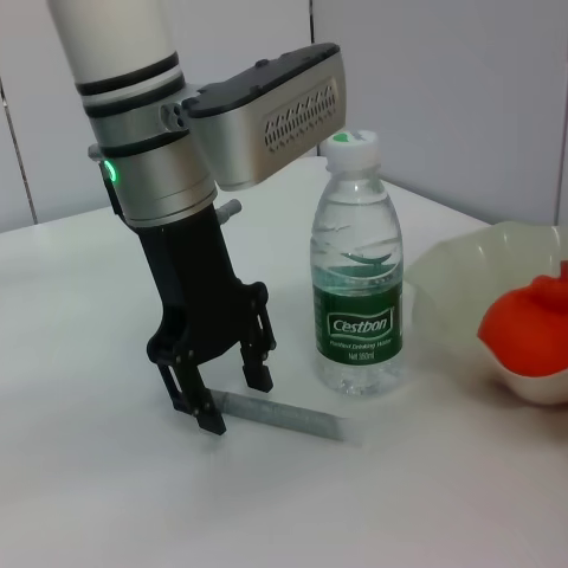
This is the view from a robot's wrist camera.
**Question:** What does the bottle measure across? Report lengths in centimeters.
**Answer:** 5.7 cm

**Question:** The fruit plate is how far from the camera? Report lengths in centimeters.
**Answer:** 56.0 cm

**Question:** From the camera, how far is the bottle? Report lengths in centimeters.
**Answer:** 45.3 cm

